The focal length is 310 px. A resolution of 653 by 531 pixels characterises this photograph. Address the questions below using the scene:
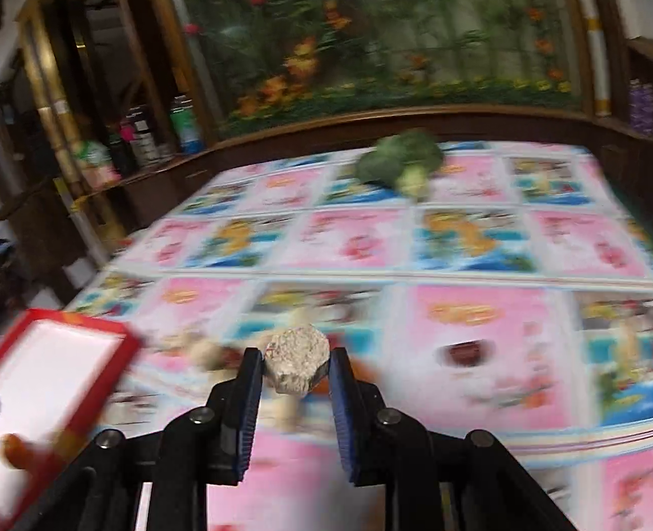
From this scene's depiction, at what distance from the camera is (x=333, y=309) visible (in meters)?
0.254

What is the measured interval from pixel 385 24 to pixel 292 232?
1116 millimetres

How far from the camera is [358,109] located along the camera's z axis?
1.177 m

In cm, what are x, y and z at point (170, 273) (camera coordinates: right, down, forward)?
(-20.1, 0.9, 36.5)

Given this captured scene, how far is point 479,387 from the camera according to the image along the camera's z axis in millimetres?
168

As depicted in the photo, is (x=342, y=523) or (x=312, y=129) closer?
(x=342, y=523)

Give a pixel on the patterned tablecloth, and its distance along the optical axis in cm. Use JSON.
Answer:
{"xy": [473, 330], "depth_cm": 20.4}

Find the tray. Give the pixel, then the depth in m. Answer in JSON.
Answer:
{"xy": [43, 376], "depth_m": 0.222}

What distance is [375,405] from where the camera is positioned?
8.3 cm

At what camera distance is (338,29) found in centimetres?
98.6

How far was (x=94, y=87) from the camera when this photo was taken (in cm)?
145.7

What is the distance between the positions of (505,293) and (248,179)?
0.509 metres

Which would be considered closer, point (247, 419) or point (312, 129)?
point (247, 419)

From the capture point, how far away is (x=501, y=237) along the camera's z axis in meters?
0.287

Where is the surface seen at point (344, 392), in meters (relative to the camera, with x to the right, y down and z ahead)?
(0.006, 0.037, 0.087)

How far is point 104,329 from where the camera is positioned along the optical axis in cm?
26.5

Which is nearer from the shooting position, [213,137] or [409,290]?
[409,290]

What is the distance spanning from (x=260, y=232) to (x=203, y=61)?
1.327 m

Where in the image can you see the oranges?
[15, 447]

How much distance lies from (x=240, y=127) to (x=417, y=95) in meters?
0.817
